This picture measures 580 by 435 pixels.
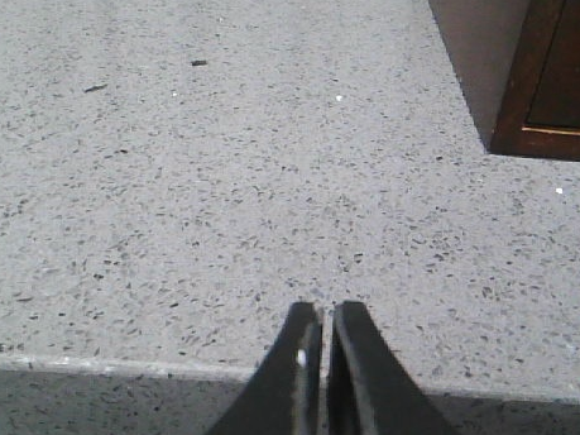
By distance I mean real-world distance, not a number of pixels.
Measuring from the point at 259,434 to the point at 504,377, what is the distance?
12.1 centimetres

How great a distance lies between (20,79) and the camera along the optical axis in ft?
0.969

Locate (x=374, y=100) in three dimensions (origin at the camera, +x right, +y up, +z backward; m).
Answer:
(0.041, 0.057, -0.297)

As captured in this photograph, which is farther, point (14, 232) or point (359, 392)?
point (14, 232)

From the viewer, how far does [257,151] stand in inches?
10.11

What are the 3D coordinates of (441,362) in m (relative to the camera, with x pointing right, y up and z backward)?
(0.043, -0.041, -0.178)

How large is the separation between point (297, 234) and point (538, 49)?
117 mm

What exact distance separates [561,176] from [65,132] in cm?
20.5

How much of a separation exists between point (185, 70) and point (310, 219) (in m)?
0.129

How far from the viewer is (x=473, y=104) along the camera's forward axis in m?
0.288

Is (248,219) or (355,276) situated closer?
(355,276)

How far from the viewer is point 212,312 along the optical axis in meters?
0.189

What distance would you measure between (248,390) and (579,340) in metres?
0.138

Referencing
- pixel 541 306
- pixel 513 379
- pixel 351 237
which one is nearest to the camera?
pixel 513 379

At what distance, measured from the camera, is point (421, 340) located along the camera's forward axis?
0.604ft

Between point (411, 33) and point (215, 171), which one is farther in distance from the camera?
point (411, 33)

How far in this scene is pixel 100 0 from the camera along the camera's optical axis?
0.379 meters

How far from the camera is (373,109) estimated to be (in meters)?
0.290

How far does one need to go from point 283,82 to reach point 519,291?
6.28 inches

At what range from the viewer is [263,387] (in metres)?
0.085

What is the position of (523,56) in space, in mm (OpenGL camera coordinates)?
(91, 62, -234)

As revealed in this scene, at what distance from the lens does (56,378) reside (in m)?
0.180

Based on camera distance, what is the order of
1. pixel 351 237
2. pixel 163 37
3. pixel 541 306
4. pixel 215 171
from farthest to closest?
pixel 163 37 → pixel 215 171 → pixel 351 237 → pixel 541 306
